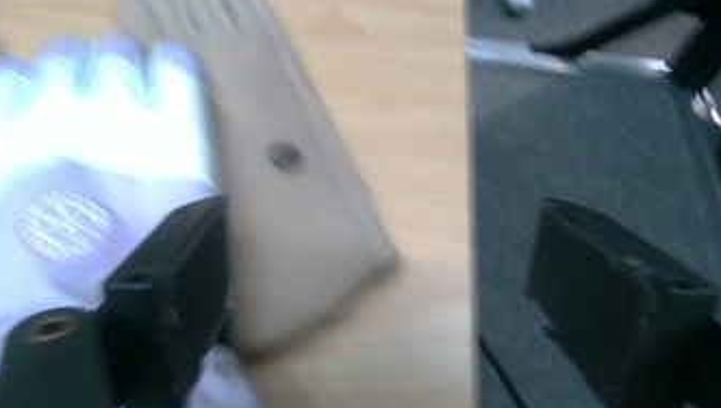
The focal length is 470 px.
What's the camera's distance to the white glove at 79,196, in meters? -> 0.168 meters
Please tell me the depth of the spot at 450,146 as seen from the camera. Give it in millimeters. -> 246 millimeters
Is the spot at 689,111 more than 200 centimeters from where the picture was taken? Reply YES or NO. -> NO
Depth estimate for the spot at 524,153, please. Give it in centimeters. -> 110.6 centimeters
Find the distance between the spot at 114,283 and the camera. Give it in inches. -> 2.6 inches
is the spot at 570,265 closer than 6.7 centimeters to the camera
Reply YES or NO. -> NO
